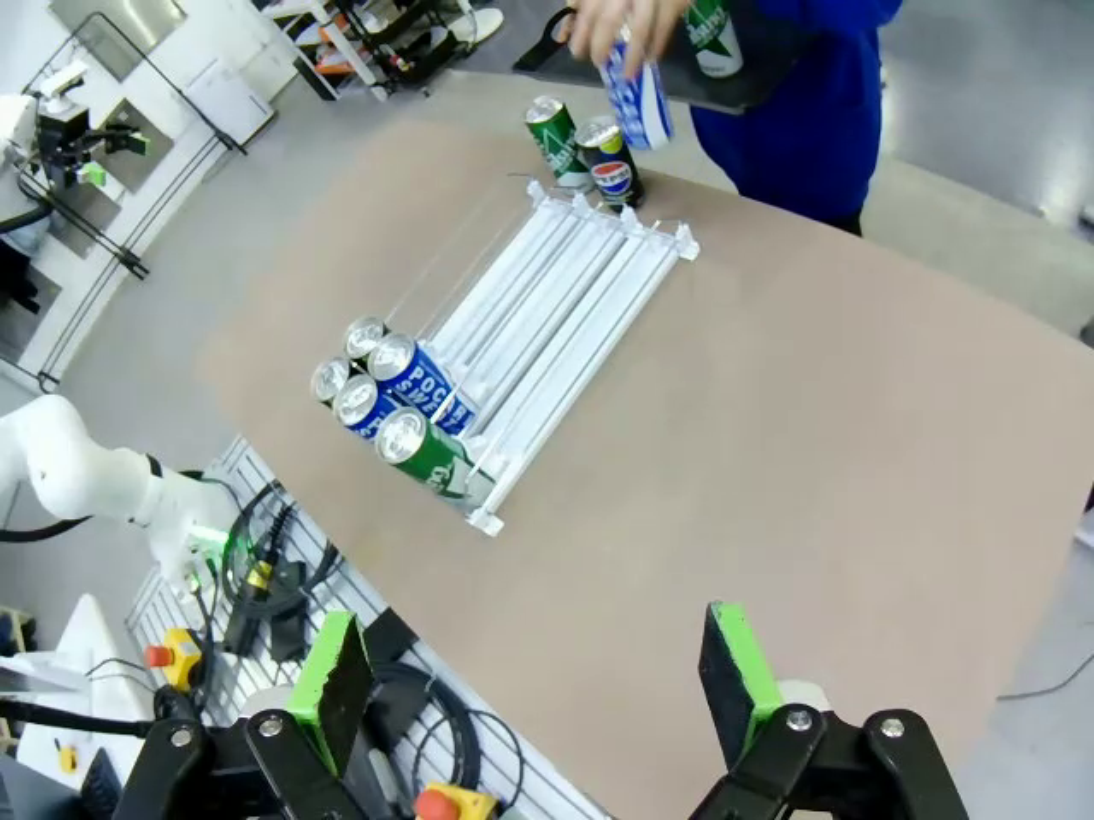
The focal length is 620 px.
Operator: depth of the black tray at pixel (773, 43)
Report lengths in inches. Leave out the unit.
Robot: 22.7
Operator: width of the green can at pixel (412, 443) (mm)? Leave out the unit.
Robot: 48
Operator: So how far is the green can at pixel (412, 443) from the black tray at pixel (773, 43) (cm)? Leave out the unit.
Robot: 58.0
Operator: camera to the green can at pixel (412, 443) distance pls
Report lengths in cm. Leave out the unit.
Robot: 50.8
